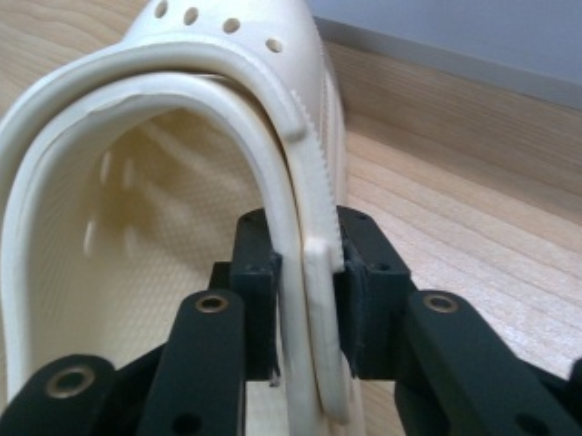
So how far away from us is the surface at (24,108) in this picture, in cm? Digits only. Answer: 6.4
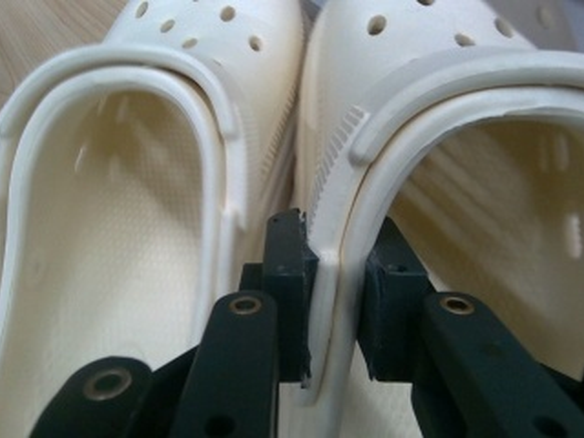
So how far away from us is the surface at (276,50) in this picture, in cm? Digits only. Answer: 16.4
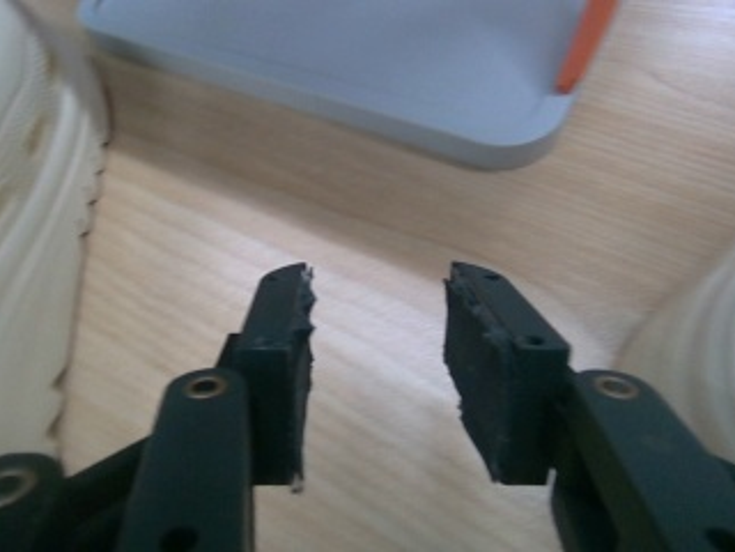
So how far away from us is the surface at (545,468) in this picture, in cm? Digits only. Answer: 7.9
